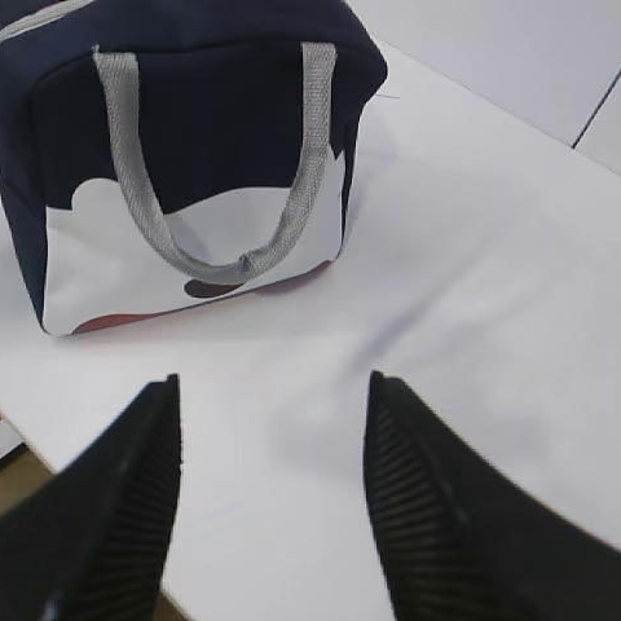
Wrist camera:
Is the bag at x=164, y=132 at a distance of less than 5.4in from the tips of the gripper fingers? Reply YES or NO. NO.
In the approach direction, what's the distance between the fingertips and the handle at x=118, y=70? 22.1cm.
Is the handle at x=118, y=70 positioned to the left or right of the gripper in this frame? Left.
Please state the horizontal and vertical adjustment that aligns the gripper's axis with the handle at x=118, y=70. Left by 6.9cm / up by 4.1cm.
